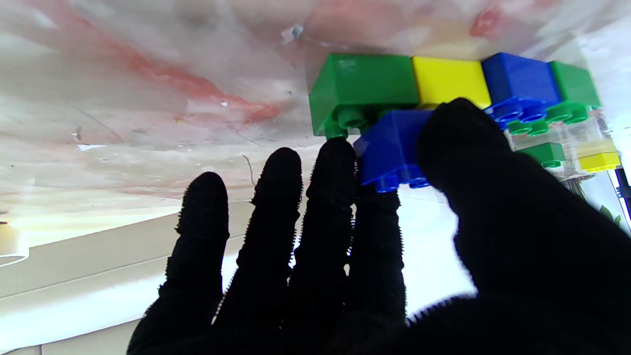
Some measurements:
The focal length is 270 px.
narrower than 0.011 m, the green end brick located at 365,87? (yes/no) no
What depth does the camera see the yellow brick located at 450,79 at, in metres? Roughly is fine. roughly 0.10 m
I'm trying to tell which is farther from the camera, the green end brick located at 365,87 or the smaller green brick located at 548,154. the smaller green brick
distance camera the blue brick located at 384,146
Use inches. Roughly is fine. roughly 4 in
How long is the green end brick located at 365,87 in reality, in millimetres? roughly 42 mm
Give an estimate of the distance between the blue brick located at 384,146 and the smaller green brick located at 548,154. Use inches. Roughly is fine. roughly 12 in
